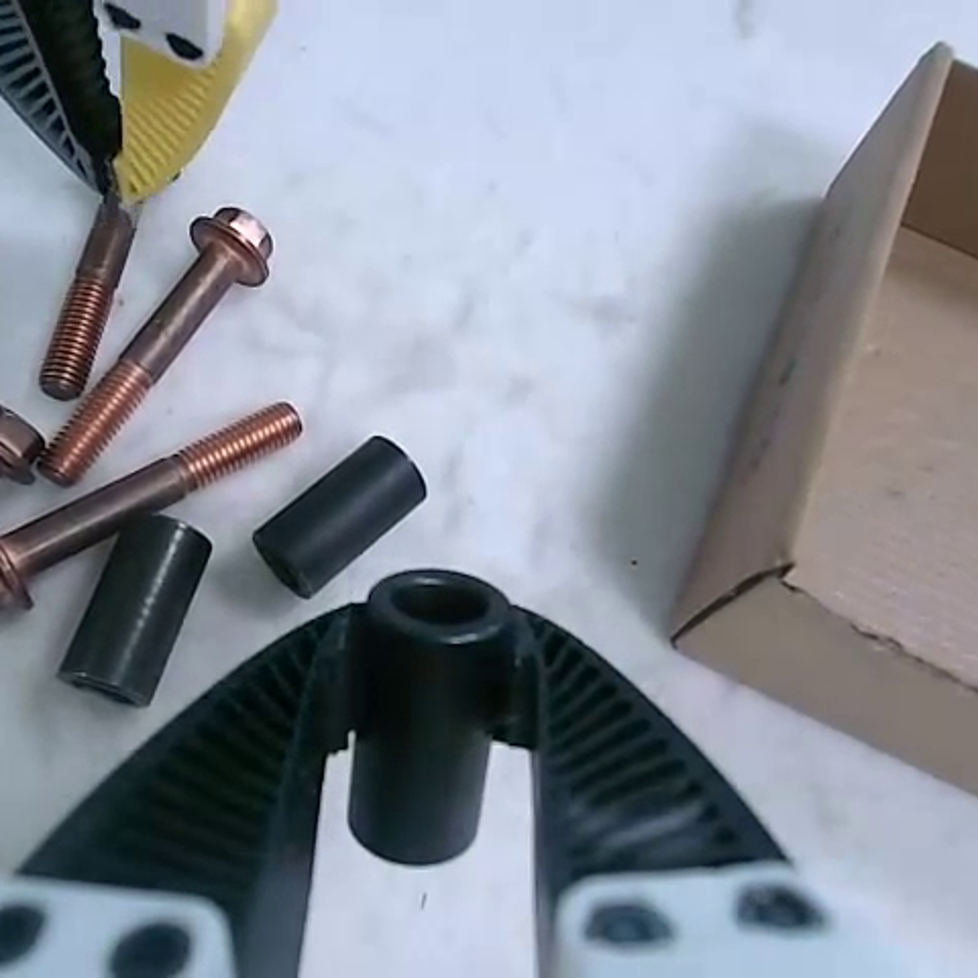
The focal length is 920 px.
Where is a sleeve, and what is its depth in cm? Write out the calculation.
Location: (428, 744)
Edge pixels: (440, 863), (445, 572)
Apparent span = √((445 - 440)² + (863 - 572)²) = 291 px
Actual span ≈ 4.2 cm
Depth = focal length × actual span / apparent span = 920 × 4.2 / 291 = 13.3 cm
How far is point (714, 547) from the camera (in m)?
0.203
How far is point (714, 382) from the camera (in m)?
0.235
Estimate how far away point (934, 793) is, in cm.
19.9
